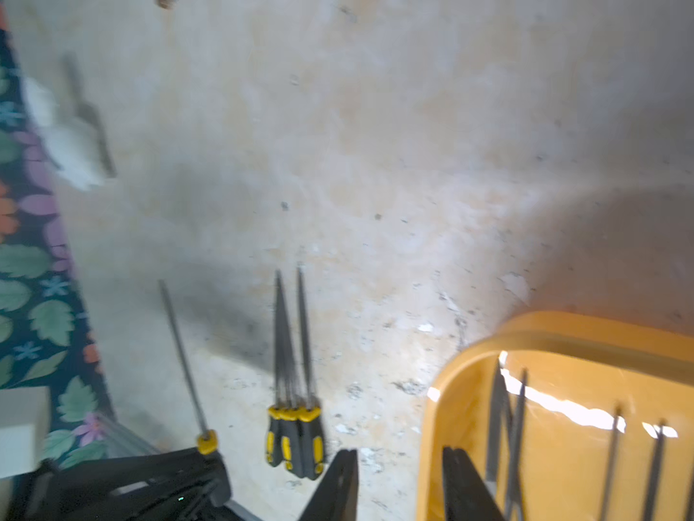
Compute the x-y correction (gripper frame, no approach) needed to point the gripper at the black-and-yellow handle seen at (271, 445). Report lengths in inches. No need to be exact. 4 inches to the left, 7 inches down
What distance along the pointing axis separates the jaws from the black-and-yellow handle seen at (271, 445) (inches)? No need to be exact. 6 inches
